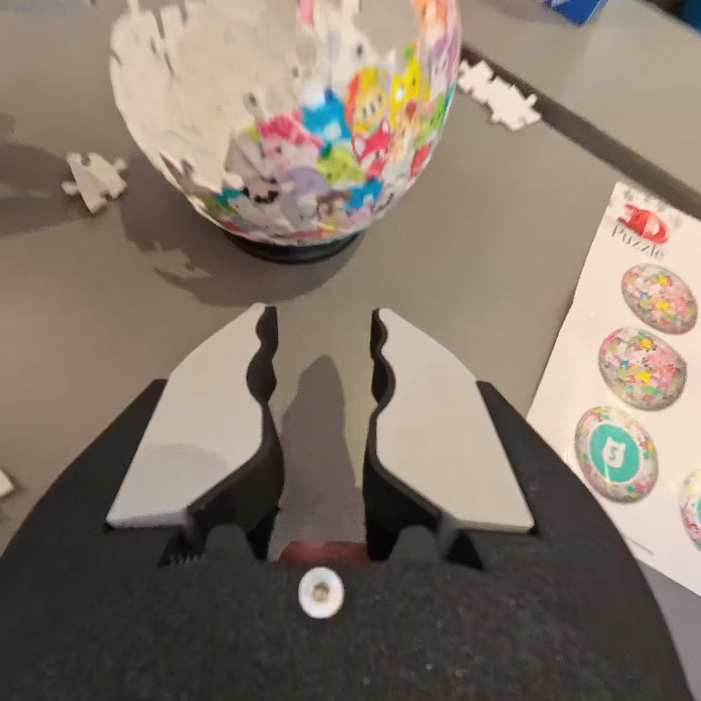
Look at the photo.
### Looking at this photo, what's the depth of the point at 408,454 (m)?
Around 0.075 metres.

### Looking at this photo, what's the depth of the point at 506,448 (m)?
Around 0.078 metres.

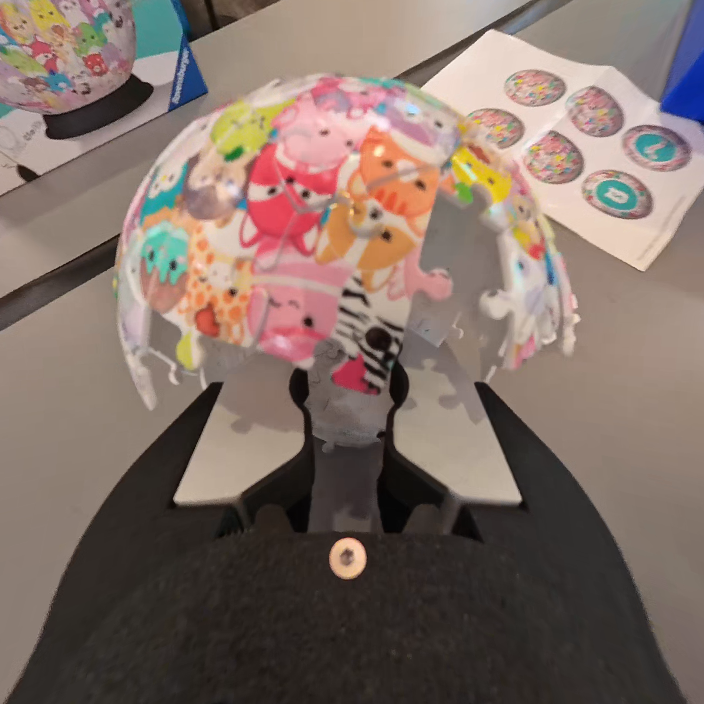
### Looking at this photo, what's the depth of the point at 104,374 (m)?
Around 0.177 metres.

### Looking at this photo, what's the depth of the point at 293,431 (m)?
Around 0.076 metres.

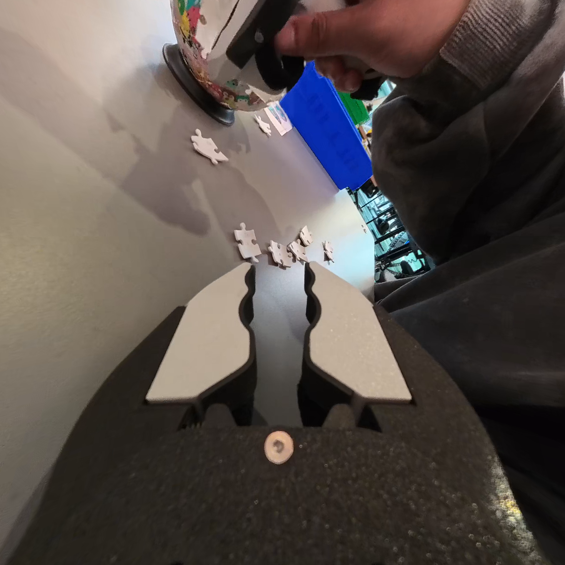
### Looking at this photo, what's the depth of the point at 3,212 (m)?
Around 0.095 metres.

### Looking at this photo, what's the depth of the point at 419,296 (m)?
Around 0.305 metres.

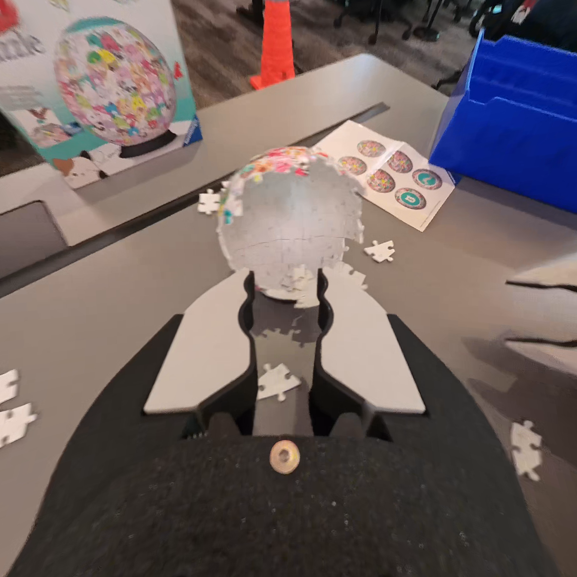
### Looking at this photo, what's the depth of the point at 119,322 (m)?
Around 0.242 metres.

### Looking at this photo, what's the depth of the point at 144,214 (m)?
Around 0.304 metres.

